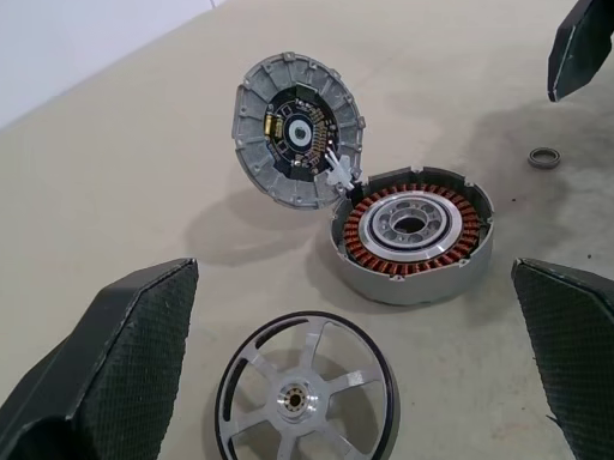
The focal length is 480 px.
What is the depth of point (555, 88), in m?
0.22
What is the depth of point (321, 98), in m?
0.27
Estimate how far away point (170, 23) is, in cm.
65.3
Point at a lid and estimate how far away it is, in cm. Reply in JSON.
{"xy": [298, 116], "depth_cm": 26.5}
